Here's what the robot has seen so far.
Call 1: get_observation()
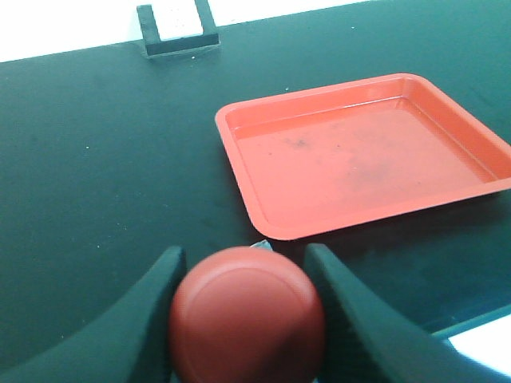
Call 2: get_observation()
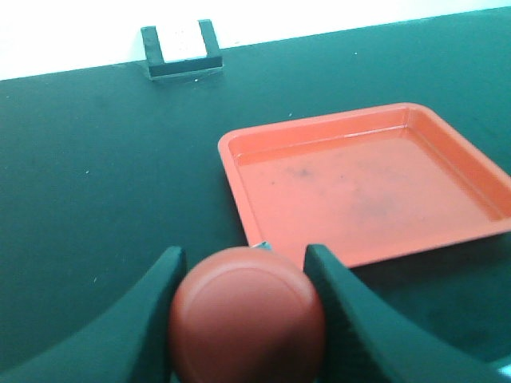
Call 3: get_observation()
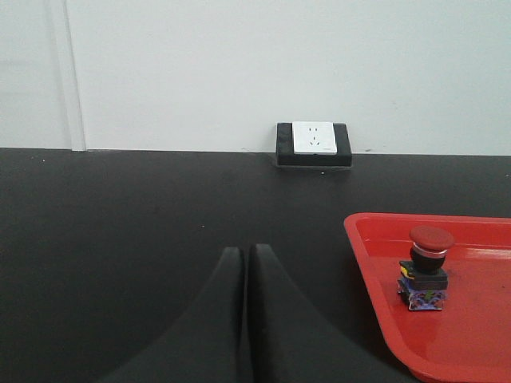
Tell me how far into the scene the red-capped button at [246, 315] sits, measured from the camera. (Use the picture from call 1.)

roughly 9.1 centimetres

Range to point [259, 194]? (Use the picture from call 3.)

roughly 66.1 centimetres

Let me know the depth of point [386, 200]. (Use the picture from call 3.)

roughly 64.8 centimetres

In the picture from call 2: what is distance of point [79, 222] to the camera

roughly 49.3 centimetres

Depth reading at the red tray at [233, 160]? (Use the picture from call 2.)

roughly 52.8 centimetres

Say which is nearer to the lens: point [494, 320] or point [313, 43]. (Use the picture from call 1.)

point [494, 320]

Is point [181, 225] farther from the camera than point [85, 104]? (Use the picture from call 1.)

nope

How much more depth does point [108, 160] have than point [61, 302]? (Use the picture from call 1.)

roughly 16.3 centimetres

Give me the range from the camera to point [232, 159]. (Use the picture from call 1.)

roughly 49.1 centimetres

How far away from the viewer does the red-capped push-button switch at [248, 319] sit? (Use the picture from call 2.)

roughly 9.1 centimetres

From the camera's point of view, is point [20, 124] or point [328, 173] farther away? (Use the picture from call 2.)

point [20, 124]

